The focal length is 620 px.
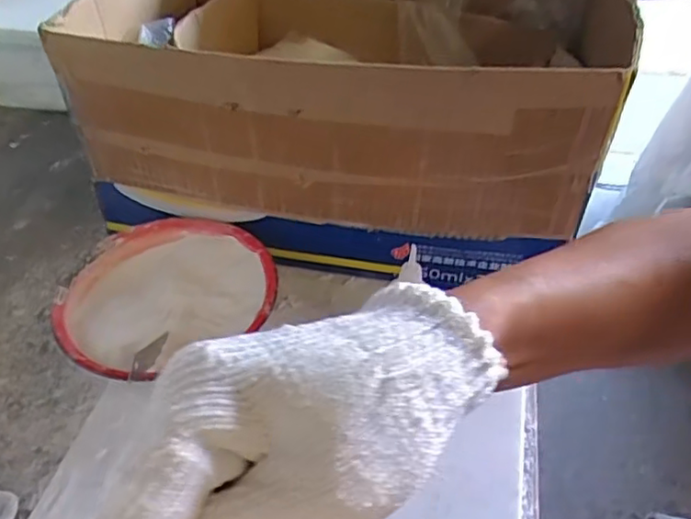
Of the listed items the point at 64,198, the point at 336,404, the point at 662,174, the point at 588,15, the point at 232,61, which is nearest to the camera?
the point at 336,404

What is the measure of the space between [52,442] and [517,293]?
1.211 ft

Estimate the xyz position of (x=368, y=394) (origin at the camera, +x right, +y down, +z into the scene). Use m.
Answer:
(0.006, 0.037, 0.168)

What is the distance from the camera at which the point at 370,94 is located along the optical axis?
41.0 cm

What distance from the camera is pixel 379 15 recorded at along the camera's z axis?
637mm

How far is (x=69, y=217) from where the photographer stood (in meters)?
0.63

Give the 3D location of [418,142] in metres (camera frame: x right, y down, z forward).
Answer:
(0.049, -0.080, 0.432)

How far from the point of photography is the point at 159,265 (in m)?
0.51

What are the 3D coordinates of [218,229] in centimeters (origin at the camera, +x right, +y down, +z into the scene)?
(-11.0, -2.6, 52.8)

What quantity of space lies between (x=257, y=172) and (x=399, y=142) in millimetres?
114

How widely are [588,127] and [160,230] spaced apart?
13.48 inches

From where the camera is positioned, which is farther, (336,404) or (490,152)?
(490,152)

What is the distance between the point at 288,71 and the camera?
0.41 meters

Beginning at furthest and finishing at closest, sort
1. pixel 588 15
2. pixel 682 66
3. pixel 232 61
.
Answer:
pixel 682 66, pixel 588 15, pixel 232 61

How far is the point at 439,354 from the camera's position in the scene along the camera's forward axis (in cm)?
18.3

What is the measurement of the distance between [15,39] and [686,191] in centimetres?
131.8

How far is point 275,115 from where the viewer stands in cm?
43.7

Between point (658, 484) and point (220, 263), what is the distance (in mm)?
1119

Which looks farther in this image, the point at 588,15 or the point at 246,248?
the point at 588,15

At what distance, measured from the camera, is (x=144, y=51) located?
428 millimetres

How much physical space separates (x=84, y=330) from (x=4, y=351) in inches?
4.15

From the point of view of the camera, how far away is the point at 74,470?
1.341 feet

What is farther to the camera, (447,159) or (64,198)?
(64,198)
